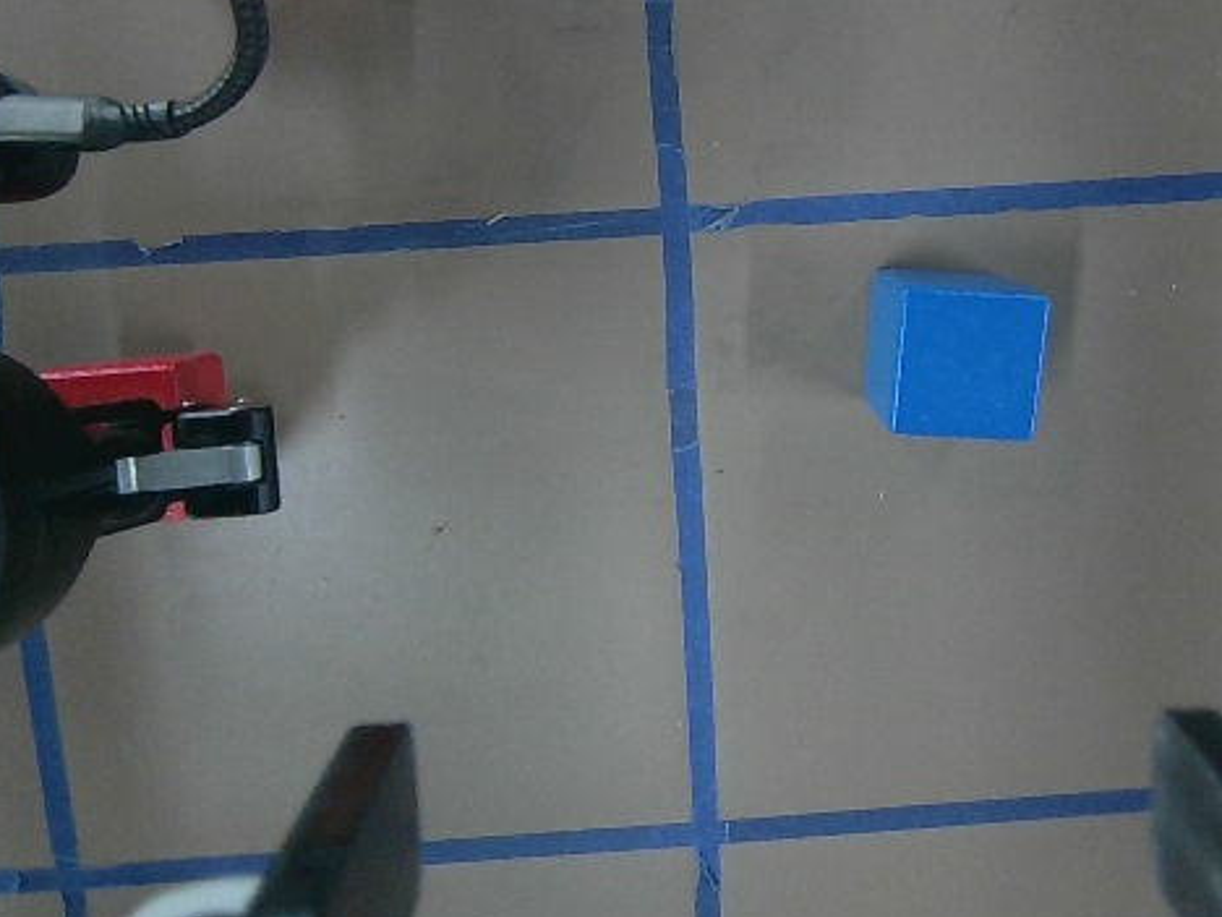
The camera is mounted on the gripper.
How wide do my fingers need to spread to hold the blue block in millimeters? Return JSON.
=> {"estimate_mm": 58}
What's the depth to the blue block in millimeters? Return JSON.
=> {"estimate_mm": 391}
